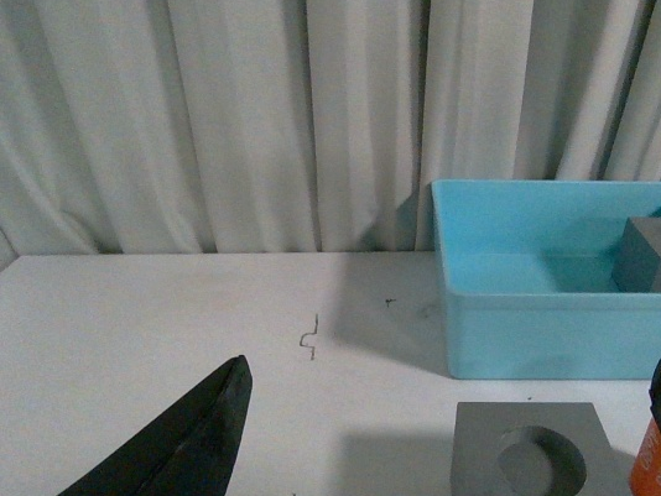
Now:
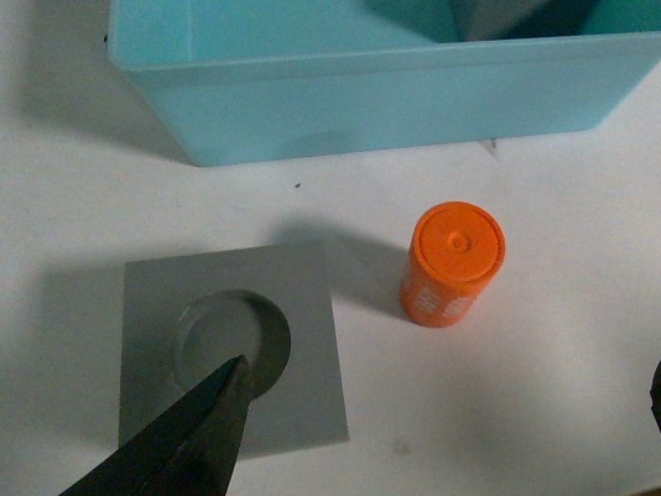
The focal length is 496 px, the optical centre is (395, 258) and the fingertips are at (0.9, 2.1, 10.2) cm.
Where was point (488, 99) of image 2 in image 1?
out of view
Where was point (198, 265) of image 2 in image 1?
[507, 407]
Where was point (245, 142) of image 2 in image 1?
[500, 358]
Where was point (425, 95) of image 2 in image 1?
[634, 332]
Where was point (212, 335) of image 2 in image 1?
[518, 461]
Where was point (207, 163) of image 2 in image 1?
[462, 376]
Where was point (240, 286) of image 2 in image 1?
[541, 424]
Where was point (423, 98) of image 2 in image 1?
[633, 334]
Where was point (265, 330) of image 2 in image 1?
[553, 467]
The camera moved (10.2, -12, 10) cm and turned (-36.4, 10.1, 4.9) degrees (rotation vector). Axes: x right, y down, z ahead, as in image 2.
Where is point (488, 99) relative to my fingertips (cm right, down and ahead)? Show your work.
In image 1: out of view, so can't triangulate
Depth: about 29.6 cm
Right of the camera = (x - centre x) * depth / focal length = (488 - 395) * 29.6 / 496 = 5.6 cm
Down from the camera = (y - centre y) * depth / focal length = (99 - 258) * 29.6 / 496 = -9.5 cm
Offset = (right, down, depth) - fingertips = (5.6, -9.5, 29.6) - (0.9, 2.1, 10.2) = (4.7, -11.6, 19.4) cm
Between the fingers? no
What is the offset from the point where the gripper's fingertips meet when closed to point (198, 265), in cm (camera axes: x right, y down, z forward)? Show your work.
In image 1: (507, 407)
Lens distortion: small
Corrected for the turn = (507, 407) rotated by (36.4, -10.1, -4.9) degrees = (415, 74)
Parallax in x = 415 - 198 = 217 px
Pixels from centre = 415 - 395 = 20 px
Depth = (focal length * move right - pixels from centre * move ahead) / parallax = (496 * 10.2 - 20 * 10) / 217 = (5059.2 - 200) / 217 = 4859.2 / 217 = 22.4 cm
Right of the camera = (x - centre x) * depth / focal length = (198 - 395) * 22.4 / 496 = -8.9 cm
Down from the camera = (y - centre y) * depth / focal length = (265 - 258) * 22.4 / 496 = 0.3 cm
Offset = (right, down, depth) - fingertips = (-8.9, 0.3, 22.4) - (0.9, 2.1, 10.2) = (-9.8, -1.8, 12.2) cm
Between the fingers? no
